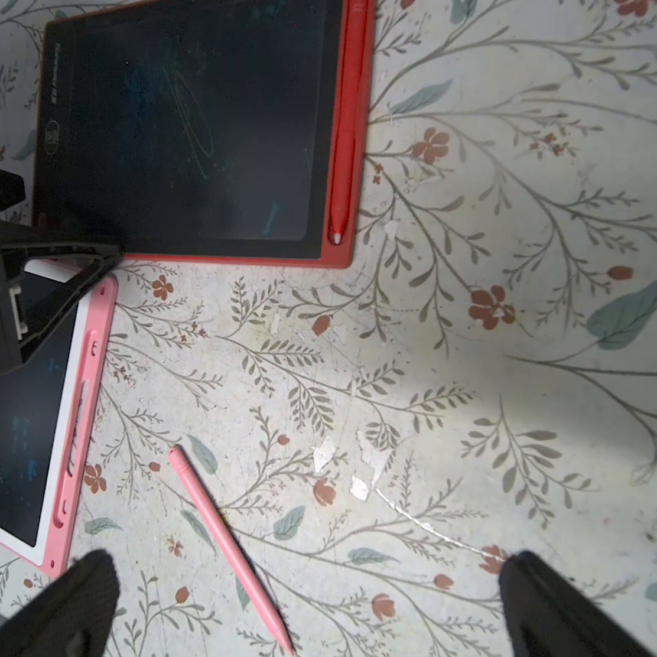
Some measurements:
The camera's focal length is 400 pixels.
> Identify whether the tablet @ (188, 104) is left or right of the gripper in the image.
Left.
> Estimate the gripper-frame move that brings the fingertips to the red stylus @ (346, 92).
Right: 1.3cm, up: 10.5cm, forward: 16.5cm.
> Quick one: in the hand's frame, is the tablet @ (188, 104) up or down from the tool line, and how far?
Up: 10.2cm.
> Looking down the gripper's axis, how far ahead of the tips is the tablet @ (188, 104)?
19.9cm.
